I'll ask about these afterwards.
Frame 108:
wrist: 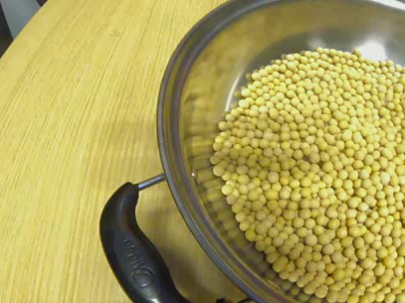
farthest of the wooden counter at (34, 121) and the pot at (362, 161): The wooden counter
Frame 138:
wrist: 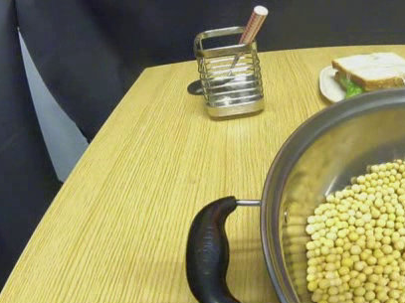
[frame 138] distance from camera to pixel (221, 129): 36.1 cm
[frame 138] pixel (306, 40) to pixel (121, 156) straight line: 49.9 cm
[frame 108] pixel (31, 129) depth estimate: 24.3 cm
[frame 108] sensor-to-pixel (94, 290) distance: 17.1 cm
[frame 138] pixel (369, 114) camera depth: 22.2 cm
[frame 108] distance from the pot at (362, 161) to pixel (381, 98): 6.7 cm
